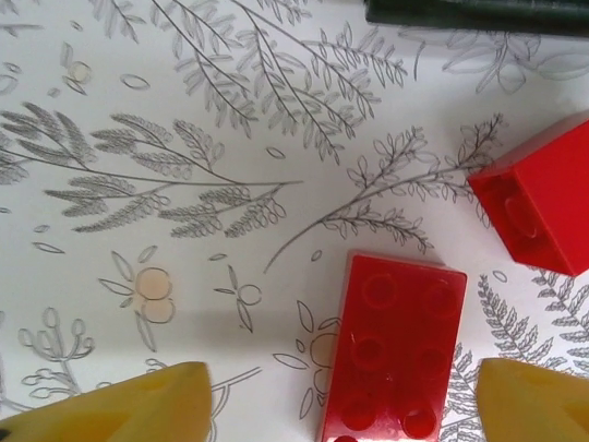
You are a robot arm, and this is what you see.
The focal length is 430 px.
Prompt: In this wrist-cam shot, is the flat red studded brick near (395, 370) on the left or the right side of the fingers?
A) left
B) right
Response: B

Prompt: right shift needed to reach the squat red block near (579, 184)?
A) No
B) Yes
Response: B

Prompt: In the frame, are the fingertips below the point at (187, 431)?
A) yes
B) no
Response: B

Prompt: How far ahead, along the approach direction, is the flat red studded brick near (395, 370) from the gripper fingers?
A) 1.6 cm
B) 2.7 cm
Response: A

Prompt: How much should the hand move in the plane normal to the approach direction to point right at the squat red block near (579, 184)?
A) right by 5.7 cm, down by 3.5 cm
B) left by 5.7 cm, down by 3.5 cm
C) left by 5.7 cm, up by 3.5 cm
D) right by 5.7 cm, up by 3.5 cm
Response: D

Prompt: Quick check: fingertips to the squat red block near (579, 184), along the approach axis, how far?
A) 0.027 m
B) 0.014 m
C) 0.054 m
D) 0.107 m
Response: A

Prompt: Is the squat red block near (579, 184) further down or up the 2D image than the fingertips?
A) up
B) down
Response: A

